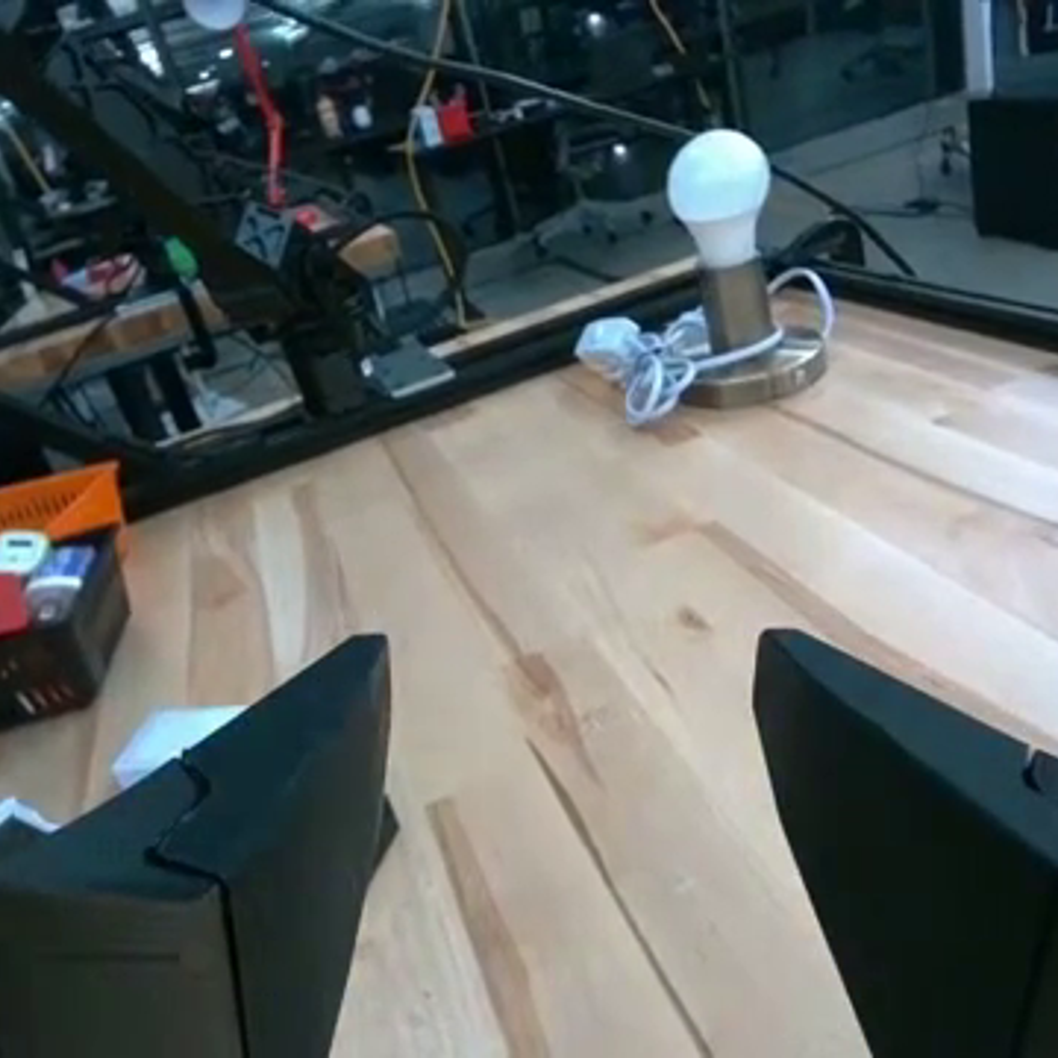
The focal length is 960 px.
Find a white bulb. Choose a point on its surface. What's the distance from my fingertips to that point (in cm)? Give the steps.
Where the fingertips would meet: pixel (596, 685), depth ~ 10.9 cm
White bulb: pixel (721, 163), depth ~ 57.4 cm
Ahead = object depth - fingertip depth = 57.4 - 10.9 = 46.5 cm
Right of the fingertips ~ 12.0 cm
Down from the fingertips ~ -23.3 cm
Total distance = sqrt(ahead**2 + right**2 + down**2) = sqrt(46.5**2 + 12.0**2 + (-23.3)**2) = 53.4 cm
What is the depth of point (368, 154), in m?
4.08
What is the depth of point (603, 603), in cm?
42.4
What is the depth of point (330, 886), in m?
0.08
